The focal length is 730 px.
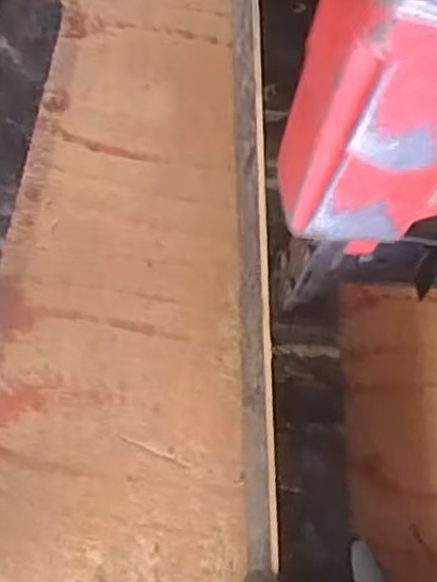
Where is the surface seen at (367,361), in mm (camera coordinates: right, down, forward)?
(103, 50, 507)

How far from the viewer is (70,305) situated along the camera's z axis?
0.508m

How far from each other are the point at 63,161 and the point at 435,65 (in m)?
0.334

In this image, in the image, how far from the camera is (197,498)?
18.59 inches

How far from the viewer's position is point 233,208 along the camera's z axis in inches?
21.12

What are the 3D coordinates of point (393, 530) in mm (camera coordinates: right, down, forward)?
(115, 158, 469)

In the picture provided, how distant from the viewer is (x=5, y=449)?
1.569 feet

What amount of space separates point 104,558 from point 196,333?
16.1 centimetres

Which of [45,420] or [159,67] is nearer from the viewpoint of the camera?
[45,420]

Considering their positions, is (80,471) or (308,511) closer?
(308,511)

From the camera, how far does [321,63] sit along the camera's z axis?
298mm

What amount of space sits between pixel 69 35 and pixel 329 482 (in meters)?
0.382

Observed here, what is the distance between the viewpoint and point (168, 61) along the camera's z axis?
1.870 ft

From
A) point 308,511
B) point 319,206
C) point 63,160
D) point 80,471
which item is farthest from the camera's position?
point 63,160

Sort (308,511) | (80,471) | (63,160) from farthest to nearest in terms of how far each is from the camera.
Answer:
(63,160) → (80,471) → (308,511)

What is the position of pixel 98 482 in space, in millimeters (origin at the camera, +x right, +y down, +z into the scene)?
(-79, 127, 474)

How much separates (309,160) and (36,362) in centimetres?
26.2

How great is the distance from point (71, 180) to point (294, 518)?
0.284 m

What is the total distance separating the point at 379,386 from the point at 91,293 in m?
0.210

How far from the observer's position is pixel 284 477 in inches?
16.55

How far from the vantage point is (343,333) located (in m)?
0.513

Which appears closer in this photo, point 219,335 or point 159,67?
point 219,335

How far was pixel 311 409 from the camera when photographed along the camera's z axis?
0.437 meters
